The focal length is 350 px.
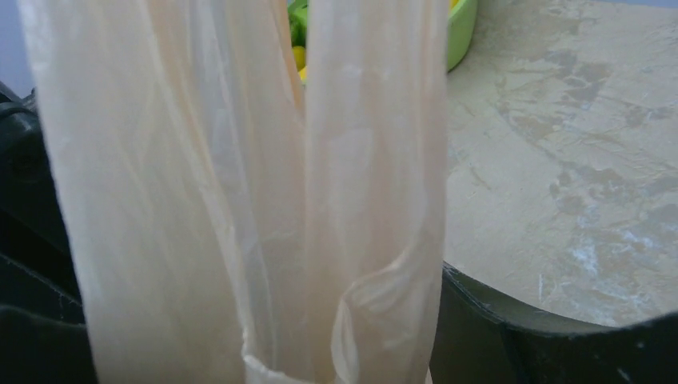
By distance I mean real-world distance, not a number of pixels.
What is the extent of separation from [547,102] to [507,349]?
344 millimetres

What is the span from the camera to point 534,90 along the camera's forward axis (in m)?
0.352

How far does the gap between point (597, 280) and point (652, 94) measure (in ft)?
0.563

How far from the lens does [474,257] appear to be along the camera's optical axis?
0.297 m

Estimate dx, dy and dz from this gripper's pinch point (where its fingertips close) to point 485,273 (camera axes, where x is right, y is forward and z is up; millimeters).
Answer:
(118, 137, -37)

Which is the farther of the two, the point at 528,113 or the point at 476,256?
the point at 528,113

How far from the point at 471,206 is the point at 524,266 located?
7.2 cm

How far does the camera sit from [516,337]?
2.37 inches

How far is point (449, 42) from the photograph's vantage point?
38.9 centimetres

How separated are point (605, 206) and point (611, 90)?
119 mm

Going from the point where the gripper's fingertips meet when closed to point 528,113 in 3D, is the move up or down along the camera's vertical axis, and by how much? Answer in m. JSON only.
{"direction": "up", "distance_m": 0.109}

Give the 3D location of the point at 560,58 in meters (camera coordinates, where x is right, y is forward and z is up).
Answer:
(0.222, 0.354, 0.142)

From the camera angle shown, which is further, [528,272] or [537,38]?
[537,38]

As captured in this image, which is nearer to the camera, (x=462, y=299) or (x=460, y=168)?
(x=462, y=299)

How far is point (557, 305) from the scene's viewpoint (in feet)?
0.811

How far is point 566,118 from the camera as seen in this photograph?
12.49 inches

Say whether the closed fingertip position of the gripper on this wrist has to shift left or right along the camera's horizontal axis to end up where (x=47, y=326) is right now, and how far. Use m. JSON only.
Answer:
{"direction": "left", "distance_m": 0.033}

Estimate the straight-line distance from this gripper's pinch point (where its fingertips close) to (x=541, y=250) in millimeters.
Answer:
199

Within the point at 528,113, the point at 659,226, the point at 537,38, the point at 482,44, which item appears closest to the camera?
the point at 659,226

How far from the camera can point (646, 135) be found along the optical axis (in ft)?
0.896

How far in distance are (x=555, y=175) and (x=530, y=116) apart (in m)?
0.074

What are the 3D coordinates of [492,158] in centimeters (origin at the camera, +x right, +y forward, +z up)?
(14.3, 33.8, 3.8)

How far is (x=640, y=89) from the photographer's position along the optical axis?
29.5 centimetres

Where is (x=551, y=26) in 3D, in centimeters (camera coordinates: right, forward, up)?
(23.0, 38.4, 19.1)

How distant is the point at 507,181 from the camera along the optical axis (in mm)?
316

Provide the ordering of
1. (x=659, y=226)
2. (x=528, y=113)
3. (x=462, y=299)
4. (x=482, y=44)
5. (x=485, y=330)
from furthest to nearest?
(x=482, y=44)
(x=528, y=113)
(x=659, y=226)
(x=462, y=299)
(x=485, y=330)

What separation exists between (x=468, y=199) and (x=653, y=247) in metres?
0.137
